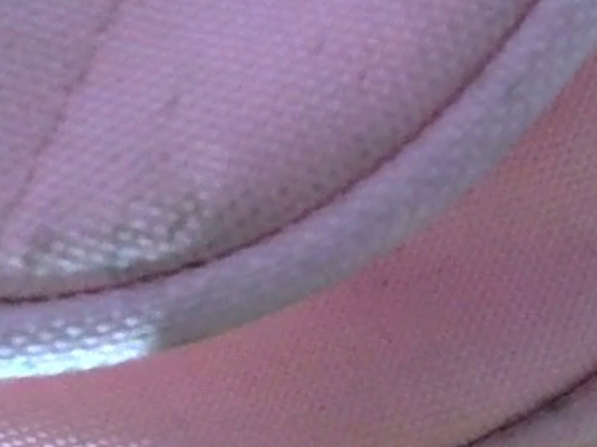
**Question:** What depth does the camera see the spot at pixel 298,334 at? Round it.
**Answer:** 3 in

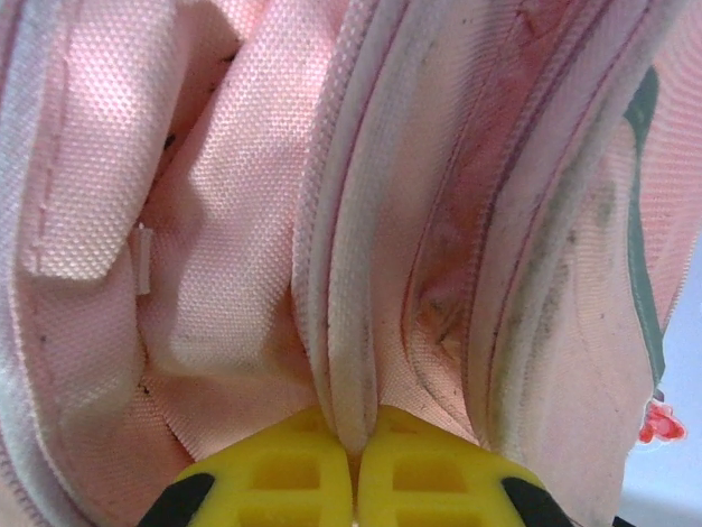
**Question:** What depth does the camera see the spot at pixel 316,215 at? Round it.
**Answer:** 3 in

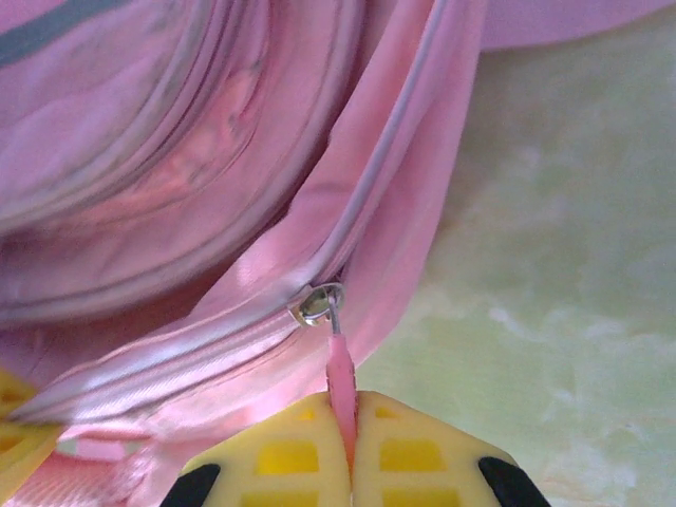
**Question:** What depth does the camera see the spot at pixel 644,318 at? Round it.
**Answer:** 6 in

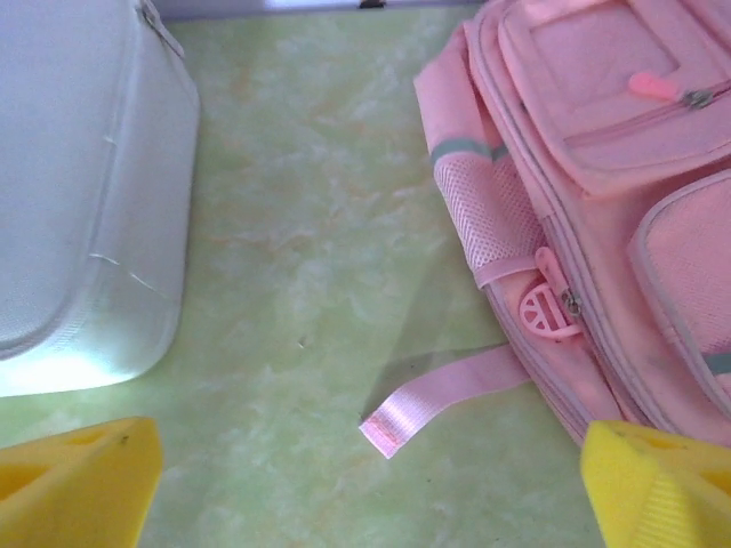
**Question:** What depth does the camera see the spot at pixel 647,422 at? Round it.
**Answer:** 9 in

